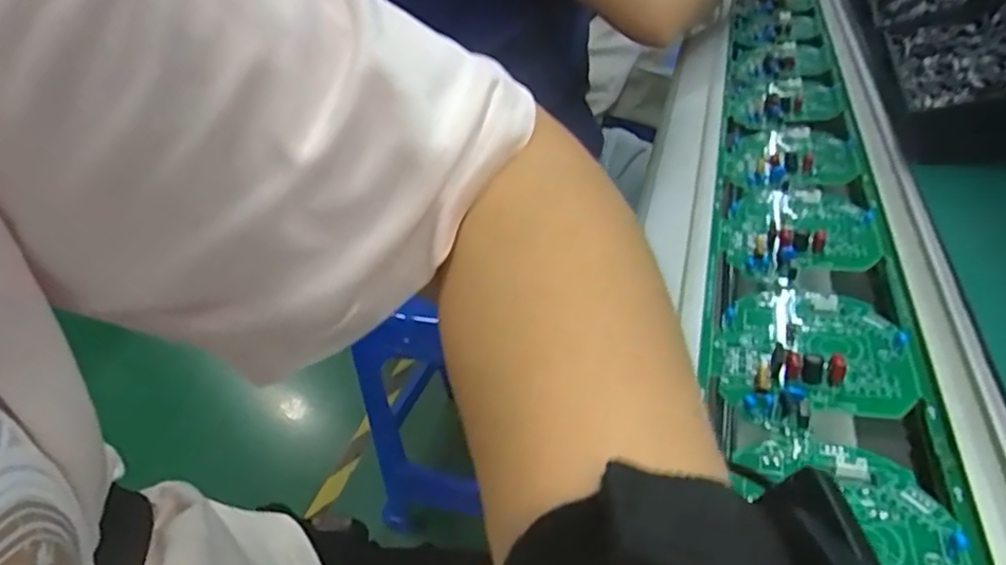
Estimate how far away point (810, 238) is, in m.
0.380
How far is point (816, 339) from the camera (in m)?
0.296
